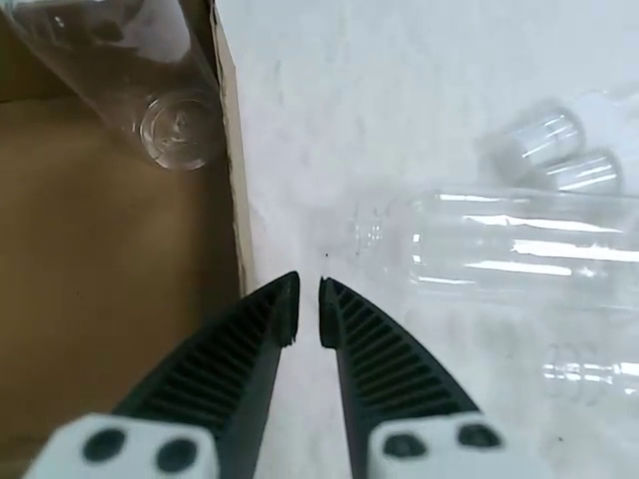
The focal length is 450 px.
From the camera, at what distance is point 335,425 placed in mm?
172

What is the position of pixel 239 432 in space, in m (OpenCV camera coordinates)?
(-0.017, 0.037, 0.087)

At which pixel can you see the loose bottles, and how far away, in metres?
(519, 239), 0.187 metres

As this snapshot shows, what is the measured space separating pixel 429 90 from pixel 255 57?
85 millimetres

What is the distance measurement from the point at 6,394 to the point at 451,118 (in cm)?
21.9

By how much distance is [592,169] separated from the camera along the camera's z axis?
7.60 inches

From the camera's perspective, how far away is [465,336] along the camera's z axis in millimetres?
178

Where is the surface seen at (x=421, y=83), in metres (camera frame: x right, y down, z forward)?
(0.043, -0.073, 0.210)

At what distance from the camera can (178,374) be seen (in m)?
0.093

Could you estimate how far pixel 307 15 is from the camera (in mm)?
224

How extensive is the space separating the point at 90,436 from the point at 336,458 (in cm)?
11.5

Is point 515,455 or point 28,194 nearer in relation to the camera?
point 515,455

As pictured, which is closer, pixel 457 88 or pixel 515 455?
pixel 515 455

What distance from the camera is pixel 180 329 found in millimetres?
183

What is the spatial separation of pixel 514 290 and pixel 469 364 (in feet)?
0.115

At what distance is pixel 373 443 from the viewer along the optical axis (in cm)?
7.5

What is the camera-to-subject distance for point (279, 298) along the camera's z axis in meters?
0.126

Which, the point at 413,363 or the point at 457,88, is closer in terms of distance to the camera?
the point at 413,363
